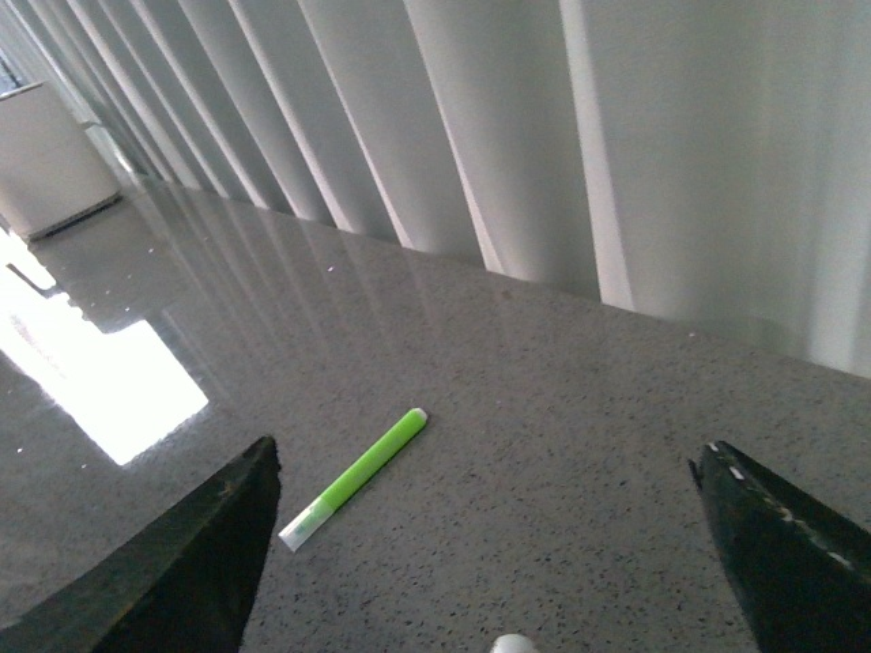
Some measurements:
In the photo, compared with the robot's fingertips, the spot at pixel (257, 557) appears lower.
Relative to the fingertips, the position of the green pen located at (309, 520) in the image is lower.
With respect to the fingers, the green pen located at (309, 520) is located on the left.
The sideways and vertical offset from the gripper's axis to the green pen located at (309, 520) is 9 centimetres to the left and 22 centimetres down.
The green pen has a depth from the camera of 36 centimetres.
